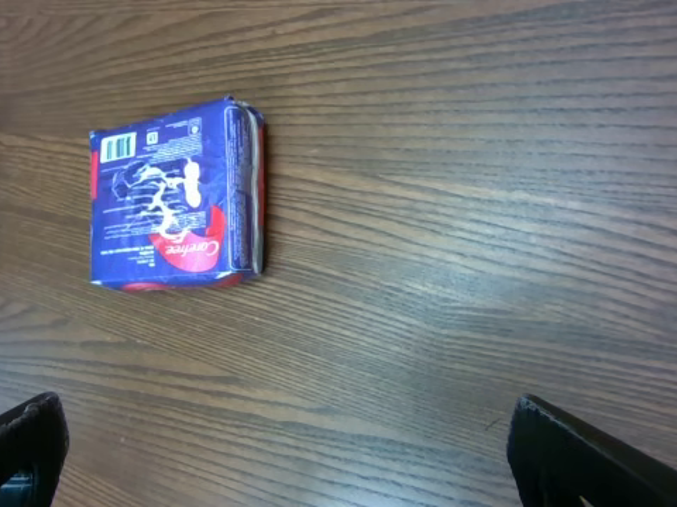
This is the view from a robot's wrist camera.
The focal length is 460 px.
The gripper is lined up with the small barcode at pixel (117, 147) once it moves 122 mm left and 3 mm up.
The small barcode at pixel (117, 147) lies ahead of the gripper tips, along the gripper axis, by 257 mm.
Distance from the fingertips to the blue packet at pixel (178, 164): 241 mm.
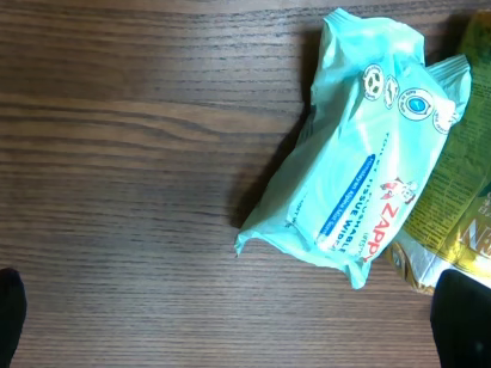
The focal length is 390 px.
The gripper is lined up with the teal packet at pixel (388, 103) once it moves 70 mm right and 21 mm up.
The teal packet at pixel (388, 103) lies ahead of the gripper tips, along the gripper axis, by 82 mm.
